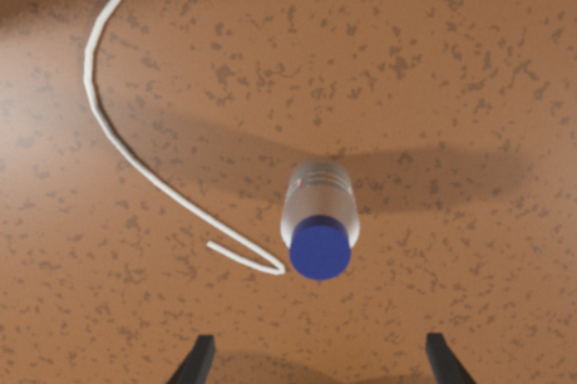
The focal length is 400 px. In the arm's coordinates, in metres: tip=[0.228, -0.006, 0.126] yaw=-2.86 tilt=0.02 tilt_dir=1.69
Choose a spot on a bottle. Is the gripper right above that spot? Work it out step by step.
Bottle: at (320, 218)
Where the gripper would land: (320, 250)
Offset right in the picture ≈ 0.001 m
Offset up in the picture ≈ 0.013 m
Picture right, in the arm's axes = (cos(yaw), sin(yaw)) = (cos(-2.86), sin(-2.86)) = (-0.961, -0.278)
Picture up, in the arm's axes = (-sin(yaw), cos(yaw)) = (0.278, -0.961)
Move = offset right × picture right + offset up × picture up = 0.001 × (-0.961, -0.278) + 0.013 × (0.278, -0.961) = (0.003, -0.013) m
Goal = tip + move = (0.228, -0.006) + (0.003, -0.013) = (0.231, -0.019) m
Length of the move = √(0.003² + (-0.013)²) = 0.013 m
Lined up (within 0.02 m)? 0.013 < 0.02, so yes
